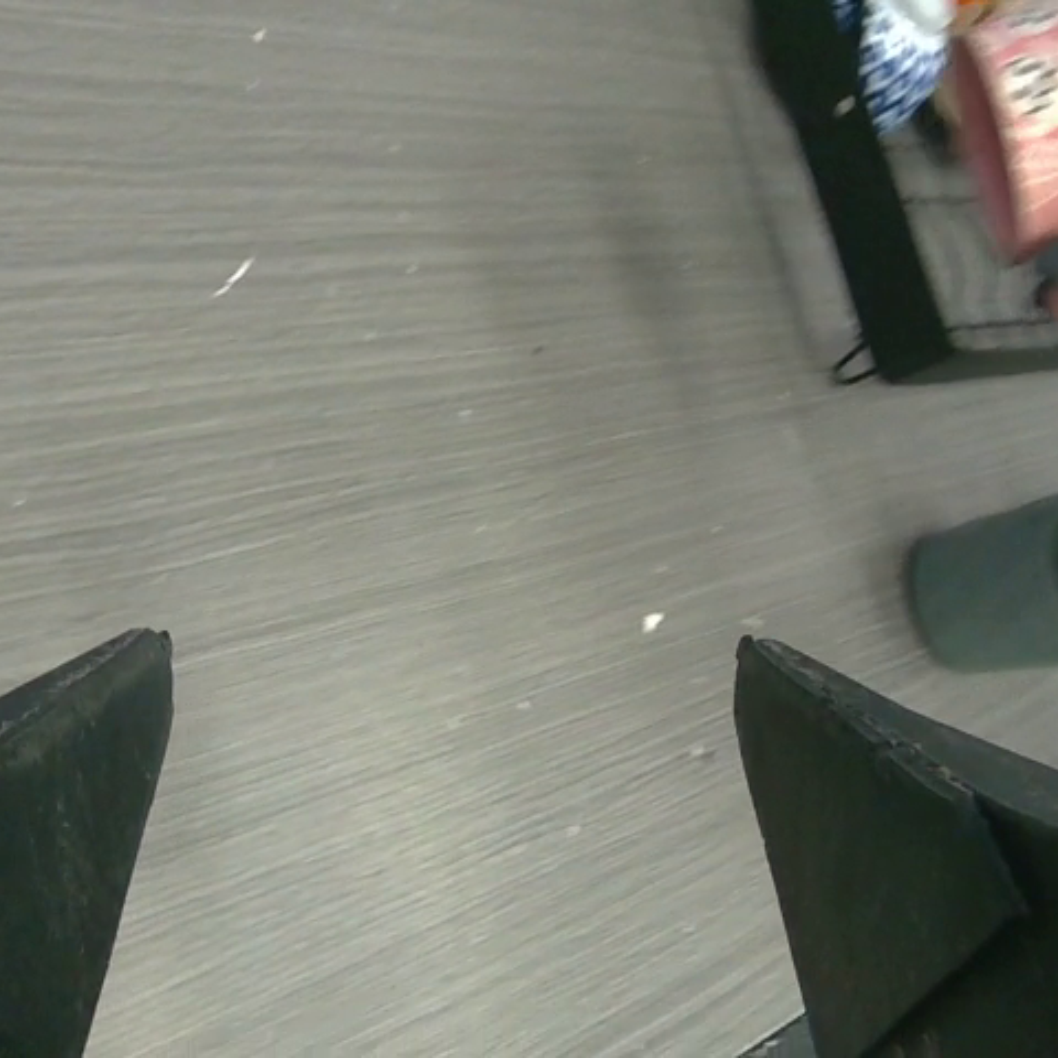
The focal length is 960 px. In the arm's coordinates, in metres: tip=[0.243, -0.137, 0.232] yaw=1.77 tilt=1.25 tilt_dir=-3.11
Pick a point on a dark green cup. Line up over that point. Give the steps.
Dark green cup: pixel (1028, 578)
Spot straight below the gripper: (169, 769)
Gap right in the image ≈ 0.395 m
Gap up in the image ≈ 0.106 m
Image right, in the arm's axes = (cos(yaw), sin(yaw)) = (cos(1.77), sin(1.77)) = (-0.198, 0.980)
Image up, in the arm's axes = (-sin(yaw), cos(yaw)) = (-0.980, -0.198)
Move = gap right × image right + gap up × image up = 0.395 × (-0.198, 0.980) + 0.106 × (-0.980, -0.198) = (-0.182, 0.366) m
New position = tip + move = (0.243, -0.137) + (-0.182, 0.366) = (0.061, 0.229) m
Length of the move = √((-0.182)² + 0.366²) = 0.409 m
Lined up before moving (within 0.02 m)? 0.409 ≥ 0.02, so no
